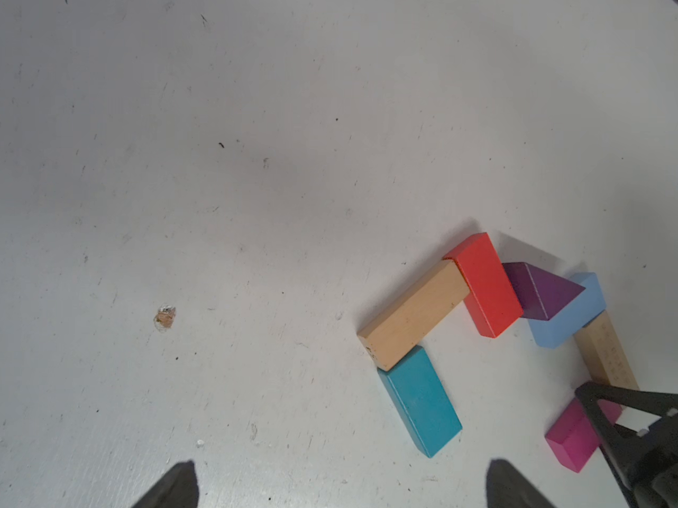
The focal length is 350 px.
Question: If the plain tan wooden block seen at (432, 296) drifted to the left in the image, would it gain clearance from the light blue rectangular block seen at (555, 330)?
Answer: Yes.

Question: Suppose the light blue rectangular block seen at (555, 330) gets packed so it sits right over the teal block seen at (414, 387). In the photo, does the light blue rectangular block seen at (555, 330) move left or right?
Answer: Left.

